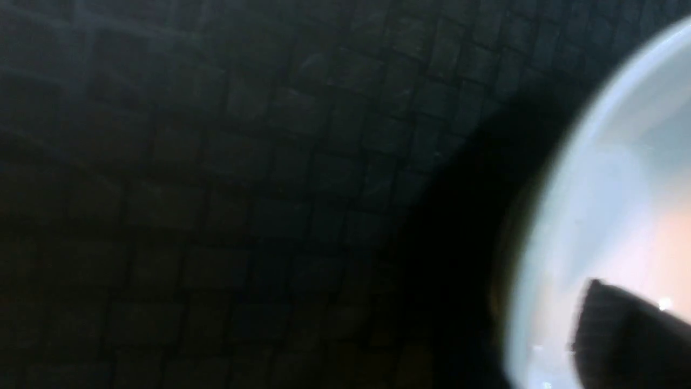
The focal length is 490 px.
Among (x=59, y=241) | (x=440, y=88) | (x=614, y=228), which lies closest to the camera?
(x=59, y=241)

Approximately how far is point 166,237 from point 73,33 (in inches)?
1.35

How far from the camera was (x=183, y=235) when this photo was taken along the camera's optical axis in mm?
85

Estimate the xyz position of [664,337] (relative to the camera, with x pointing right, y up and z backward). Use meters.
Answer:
(0.061, -0.026, -0.094)

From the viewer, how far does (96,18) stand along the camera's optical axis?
73 mm

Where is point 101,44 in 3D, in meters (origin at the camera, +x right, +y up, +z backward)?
(-0.037, 0.024, -0.074)

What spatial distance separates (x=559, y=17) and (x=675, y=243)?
0.085m

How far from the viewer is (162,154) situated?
0.267 feet

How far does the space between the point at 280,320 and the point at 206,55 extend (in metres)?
0.052

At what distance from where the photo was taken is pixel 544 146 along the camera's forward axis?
130 mm

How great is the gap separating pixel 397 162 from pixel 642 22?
0.094 metres

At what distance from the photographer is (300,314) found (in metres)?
0.100

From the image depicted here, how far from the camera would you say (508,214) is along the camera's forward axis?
0.127m

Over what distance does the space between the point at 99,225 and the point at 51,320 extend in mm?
16

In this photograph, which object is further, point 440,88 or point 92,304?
point 440,88

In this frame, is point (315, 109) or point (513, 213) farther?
point (513, 213)

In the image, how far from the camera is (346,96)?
0.319ft

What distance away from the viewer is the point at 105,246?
7.9cm

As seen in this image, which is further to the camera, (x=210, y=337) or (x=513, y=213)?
(x=513, y=213)

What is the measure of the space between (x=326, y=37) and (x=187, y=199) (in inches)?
1.56

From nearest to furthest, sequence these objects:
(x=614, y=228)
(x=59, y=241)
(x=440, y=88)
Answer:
(x=59, y=241)
(x=440, y=88)
(x=614, y=228)

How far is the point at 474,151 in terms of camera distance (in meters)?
0.117

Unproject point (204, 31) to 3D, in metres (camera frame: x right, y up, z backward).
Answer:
(-0.024, 0.028, -0.081)
